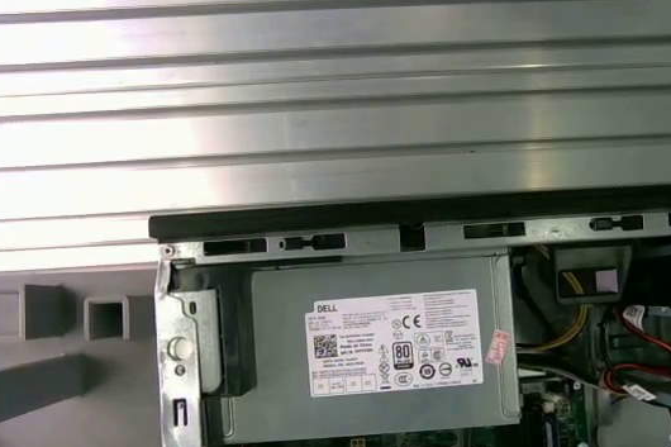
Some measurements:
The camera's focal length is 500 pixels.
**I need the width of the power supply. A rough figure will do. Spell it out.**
eight centimetres

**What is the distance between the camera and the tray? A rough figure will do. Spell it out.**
thirty-two centimetres

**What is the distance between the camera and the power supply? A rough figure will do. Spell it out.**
twenty-two centimetres

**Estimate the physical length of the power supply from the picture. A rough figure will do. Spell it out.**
eleven centimetres

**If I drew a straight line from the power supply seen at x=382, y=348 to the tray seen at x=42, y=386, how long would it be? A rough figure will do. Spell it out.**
twenty-four centimetres

